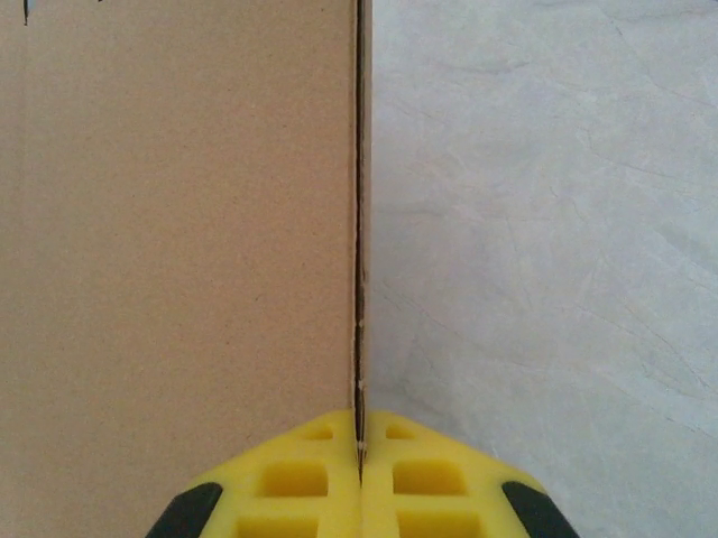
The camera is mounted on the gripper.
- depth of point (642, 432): 0.192 m
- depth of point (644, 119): 0.271 m
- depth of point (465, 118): 0.304 m
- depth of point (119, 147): 0.121 m
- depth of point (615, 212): 0.246 m
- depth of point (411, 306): 0.246 m
